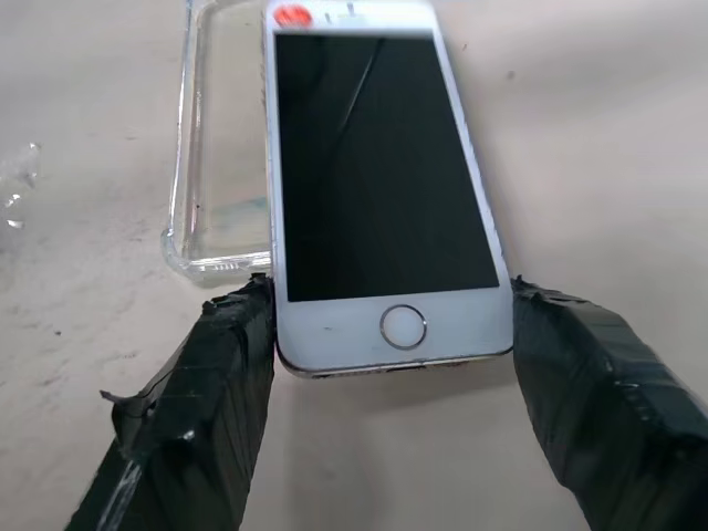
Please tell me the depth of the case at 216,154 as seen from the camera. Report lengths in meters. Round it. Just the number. 0.15
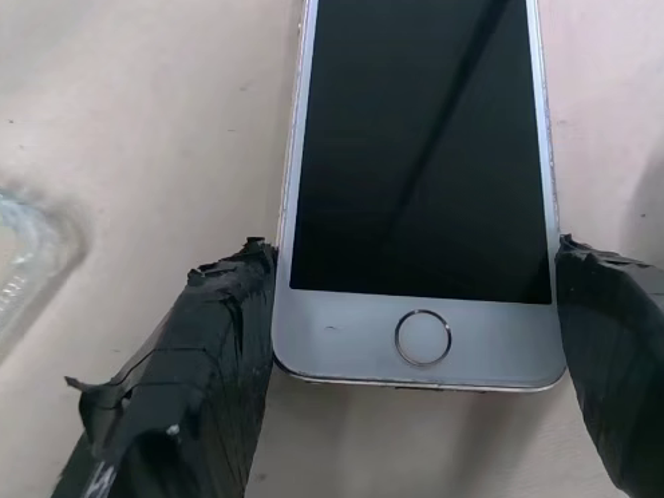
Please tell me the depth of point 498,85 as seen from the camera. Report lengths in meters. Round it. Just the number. 0.12
